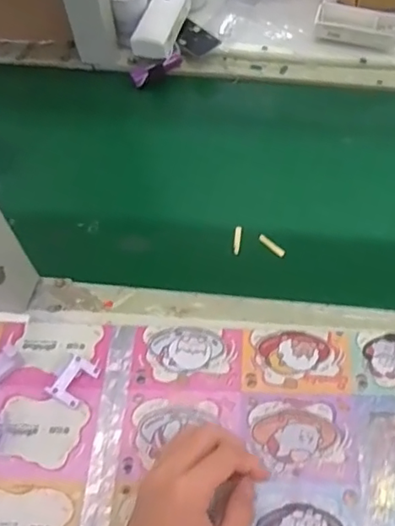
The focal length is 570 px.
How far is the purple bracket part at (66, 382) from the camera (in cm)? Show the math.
Opposite edges: (89, 360), (61, 402)
Actual size ≈ 4.0 cm
Size in the image = √((89 - 61)² + (402 - 360)²) = 50 px
Distance from the camera = focal length · actual size / size in the image = 570 · 4.0 / 50 = 45.6 cm
